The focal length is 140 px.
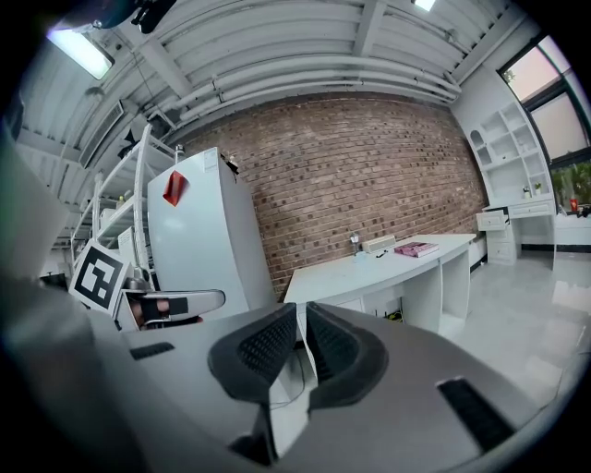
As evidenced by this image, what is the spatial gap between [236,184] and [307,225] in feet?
2.044

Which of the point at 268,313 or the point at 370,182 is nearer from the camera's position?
the point at 268,313

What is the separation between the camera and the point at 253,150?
3.828 ft

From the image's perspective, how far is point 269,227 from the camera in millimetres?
1154

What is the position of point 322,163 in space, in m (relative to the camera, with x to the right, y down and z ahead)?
(0.211, -0.640, 1.151)

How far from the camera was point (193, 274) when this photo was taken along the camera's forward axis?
0.543m

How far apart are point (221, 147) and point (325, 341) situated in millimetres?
1672

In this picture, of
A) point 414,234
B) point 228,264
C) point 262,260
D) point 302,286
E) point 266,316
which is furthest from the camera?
point 414,234

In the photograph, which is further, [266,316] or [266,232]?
[266,232]

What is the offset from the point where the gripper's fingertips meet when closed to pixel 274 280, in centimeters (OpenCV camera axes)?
(-20.1, 33.5, 104.0)

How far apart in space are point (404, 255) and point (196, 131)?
231.6cm

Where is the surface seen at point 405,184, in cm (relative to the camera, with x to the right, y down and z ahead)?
(104.9, -49.8, 112.9)

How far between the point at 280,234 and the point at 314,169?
63.8 cm

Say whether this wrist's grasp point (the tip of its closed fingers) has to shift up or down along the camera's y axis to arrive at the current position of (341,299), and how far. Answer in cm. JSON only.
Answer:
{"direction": "down", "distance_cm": 20.6}

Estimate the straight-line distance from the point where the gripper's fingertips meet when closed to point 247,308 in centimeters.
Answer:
54.8

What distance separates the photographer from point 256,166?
3.818ft

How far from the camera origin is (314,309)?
0.098m

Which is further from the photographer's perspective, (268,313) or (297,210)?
(297,210)

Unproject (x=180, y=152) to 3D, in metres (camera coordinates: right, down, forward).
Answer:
(-0.774, -0.536, 0.667)

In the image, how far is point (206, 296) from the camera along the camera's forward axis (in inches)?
5.59

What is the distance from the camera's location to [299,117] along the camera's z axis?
3.815 ft

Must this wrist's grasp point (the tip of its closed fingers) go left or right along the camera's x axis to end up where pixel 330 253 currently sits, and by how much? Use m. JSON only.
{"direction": "right", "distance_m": 0.266}

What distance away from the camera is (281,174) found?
115.8 cm

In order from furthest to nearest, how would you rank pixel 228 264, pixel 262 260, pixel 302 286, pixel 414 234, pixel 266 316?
pixel 414 234 > pixel 262 260 > pixel 302 286 > pixel 228 264 > pixel 266 316

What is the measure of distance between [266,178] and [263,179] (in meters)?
0.026

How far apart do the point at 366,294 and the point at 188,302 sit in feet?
1.905

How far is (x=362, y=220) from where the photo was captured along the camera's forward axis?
113.7 centimetres
